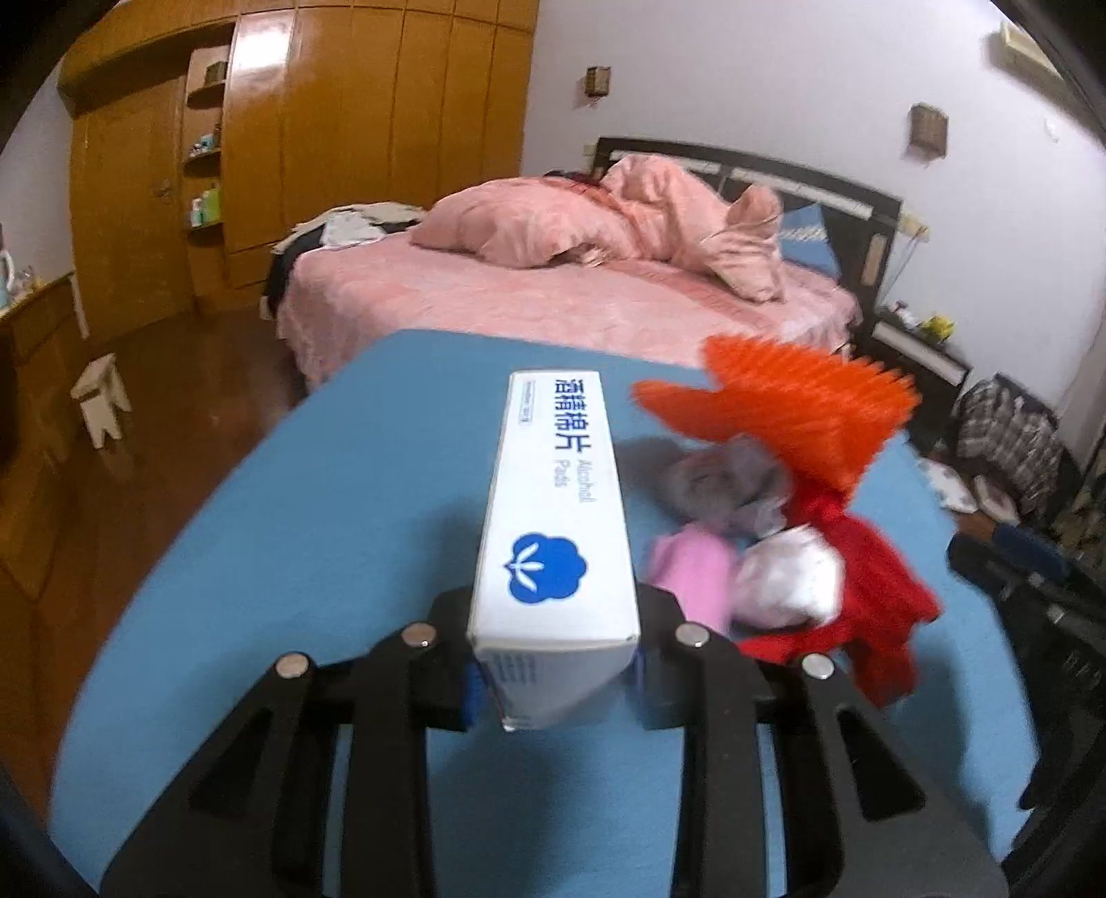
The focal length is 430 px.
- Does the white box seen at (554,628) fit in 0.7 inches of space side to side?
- No.
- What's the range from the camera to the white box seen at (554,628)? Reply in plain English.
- The white box seen at (554,628) sits about 2.9 inches away.
